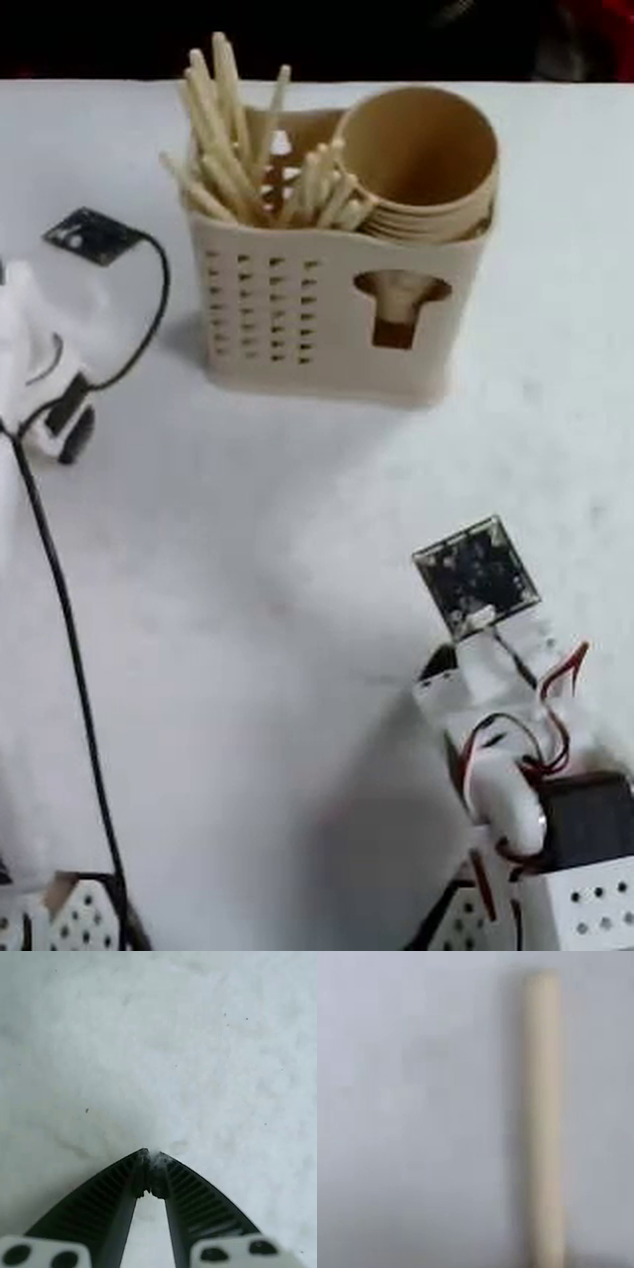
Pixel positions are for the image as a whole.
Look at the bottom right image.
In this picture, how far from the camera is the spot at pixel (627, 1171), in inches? 5.7
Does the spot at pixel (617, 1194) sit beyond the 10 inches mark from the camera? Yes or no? no
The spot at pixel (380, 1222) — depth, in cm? 15.9
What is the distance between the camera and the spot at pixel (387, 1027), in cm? 14.8
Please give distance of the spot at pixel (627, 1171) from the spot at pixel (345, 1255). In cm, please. 7.0
